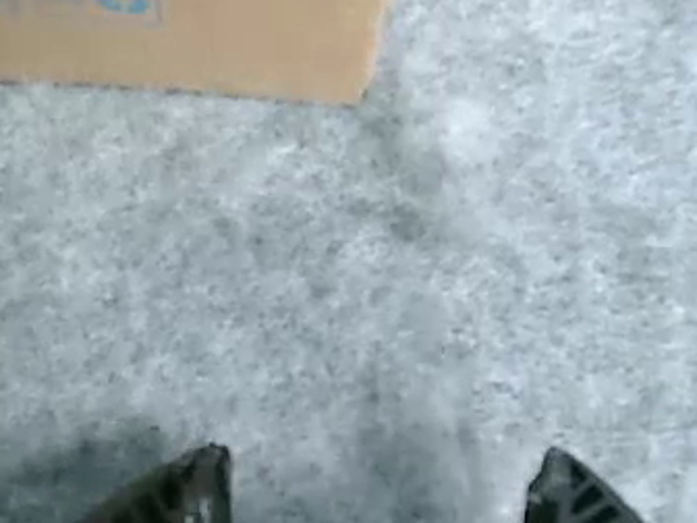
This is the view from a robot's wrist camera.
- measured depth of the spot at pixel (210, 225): 15 centimetres
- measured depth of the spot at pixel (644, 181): 16 centimetres
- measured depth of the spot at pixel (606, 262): 16 centimetres
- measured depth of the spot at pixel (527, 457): 14 centimetres
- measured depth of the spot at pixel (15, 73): 16 centimetres
